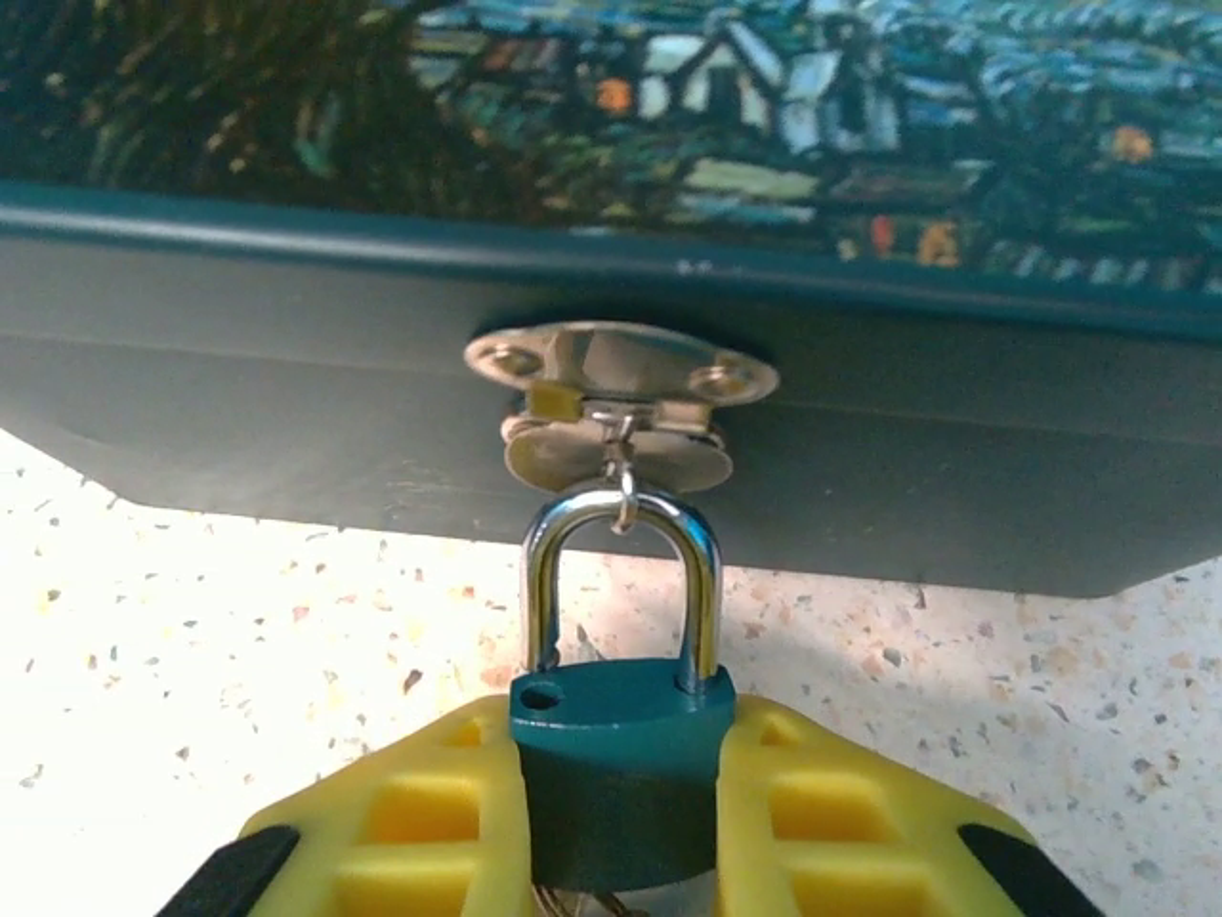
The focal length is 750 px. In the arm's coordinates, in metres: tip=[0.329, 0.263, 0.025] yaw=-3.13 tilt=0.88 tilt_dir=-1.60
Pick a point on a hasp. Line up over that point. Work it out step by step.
Hasp: pixel (621, 373)
Spot straight below the gripper: (624, 743)
Gap right in the picture ≈ -0.002 m
Gap up in the picture ≈ 0.026 m
Picture right, in the arm's axes = (cos(yaw), sin(yaw)) = (cos(-3.13), sin(-3.13)) = (-1.000, -0.012)
Picture up, in the arm's axes = (-sin(yaw), cos(yaw)) = (0.012, -1.000)
Move = gap right × picture right + gap up × picture up = -0.002 × (-1.000, -0.012) + 0.026 × (0.012, -1.000) = (0.002, -0.026) m
Goal = tip + move = (0.329, 0.263) + (0.002, -0.026) = (0.331, 0.237) m
Length of the move = √(0.002² + (-0.026)²) = 0.026 m
Lined up to begin with (within 0.02 m)? 0.026 ≥ 0.02, so no
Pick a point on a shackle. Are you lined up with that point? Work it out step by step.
Shackle: pixel (621, 574)
Spot straight below the gripper: (624, 743)
Gap right in the picture ≈ 0.001 m
Gap up in the picture ≈ 0.025 m
Picture right, in the arm's axes = (cos(yaw), sin(yaw)) = (cos(-3.13), sin(-3.13)) = (-1.000, -0.012)
Picture up, in the arm's axes = (-sin(yaw), cos(yaw)) = (0.012, -1.000)
Move = gap right × picture right + gap up × picture up = 0.001 × (-1.000, -0.012) + 0.025 × (0.012, -1.000) = (-0.001, -0.025) m
Goal = tip + move = (0.329, 0.263) + (-0.001, -0.025) = (0.328, 0.238) m
Length of the move = √((-0.001)² + (-0.025)²) = 0.025 m
Lined up (within 0.02 m)? 0.025 ≥ 0.02, so no
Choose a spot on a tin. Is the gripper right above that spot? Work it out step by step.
Tin: pixel (287, 421)
Spot straight below the gripper: (624, 743)
Gap right in the picture ≈ -0.038 m
Gap up in the picture ≈ 0.032 m
Picture right, in the arm's axes = (cos(yaw), sin(yaw)) = (cos(-3.13), sin(-3.13)) = (-1.000, -0.012)
Picture up, in the arm's axes = (-sin(yaw), cos(yaw)) = (0.012, -1.000)
Move = gap right × picture right + gap up × picture up = -0.038 × (-1.000, -0.012) + 0.032 × (0.012, -1.000) = (0.038, -0.032) m
Goal = tip + move = (0.329, 0.263) + (0.038, -0.032) = (0.367, 0.231) m
Length of the move = √(0.038² + (-0.032)²) = 0.050 m
Lined up (within 0.02 m)? 0.050 ≥ 0.02, so no
